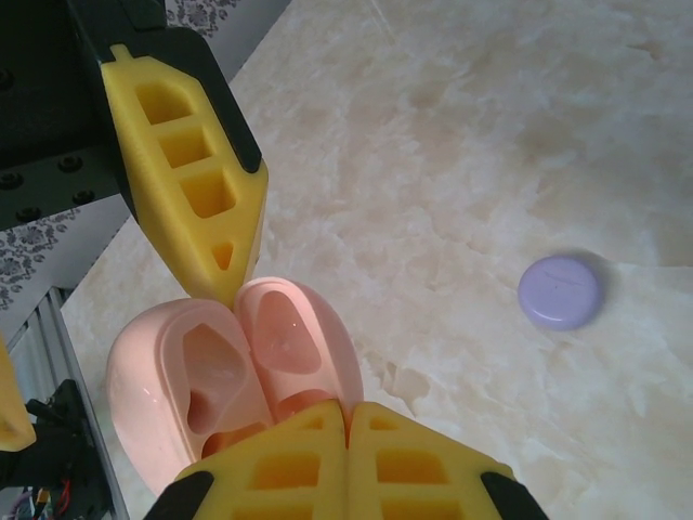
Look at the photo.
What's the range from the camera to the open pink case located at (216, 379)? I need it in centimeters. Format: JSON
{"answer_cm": 8.9}

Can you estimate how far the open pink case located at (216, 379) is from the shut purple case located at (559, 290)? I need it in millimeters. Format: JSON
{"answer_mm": 239}

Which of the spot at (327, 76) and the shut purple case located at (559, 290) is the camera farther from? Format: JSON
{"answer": "spot at (327, 76)"}

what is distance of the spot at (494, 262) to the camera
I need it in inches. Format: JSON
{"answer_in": 12.4}

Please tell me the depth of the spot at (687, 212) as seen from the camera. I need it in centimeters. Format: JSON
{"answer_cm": 26.2}

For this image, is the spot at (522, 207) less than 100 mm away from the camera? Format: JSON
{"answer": false}

